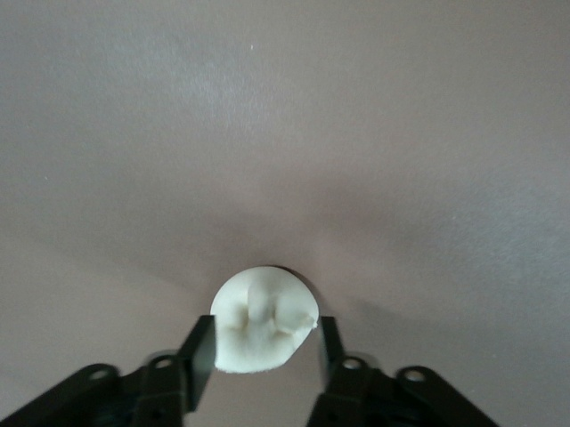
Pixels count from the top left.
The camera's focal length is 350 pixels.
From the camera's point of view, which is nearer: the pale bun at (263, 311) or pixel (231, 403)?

pale bun at (263, 311)

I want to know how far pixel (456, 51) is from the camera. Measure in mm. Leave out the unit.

162

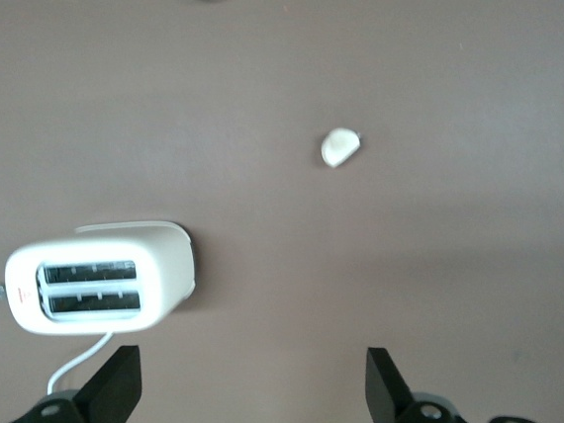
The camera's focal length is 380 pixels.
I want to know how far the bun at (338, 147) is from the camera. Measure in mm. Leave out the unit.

594

